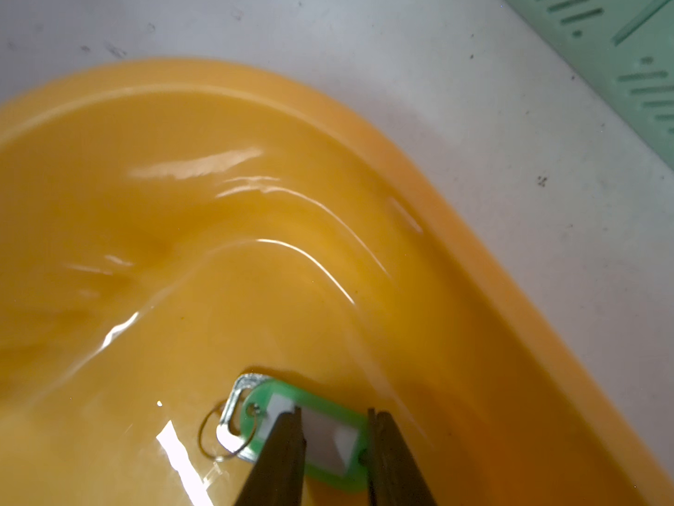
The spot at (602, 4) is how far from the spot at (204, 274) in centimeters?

about 16 cm

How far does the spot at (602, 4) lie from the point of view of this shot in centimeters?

about 10 cm

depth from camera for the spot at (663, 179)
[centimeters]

about 12 cm

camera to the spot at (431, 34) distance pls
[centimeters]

about 12 cm

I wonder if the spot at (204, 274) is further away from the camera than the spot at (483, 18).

no

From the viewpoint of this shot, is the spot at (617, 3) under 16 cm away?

yes

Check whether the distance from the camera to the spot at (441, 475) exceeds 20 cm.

no

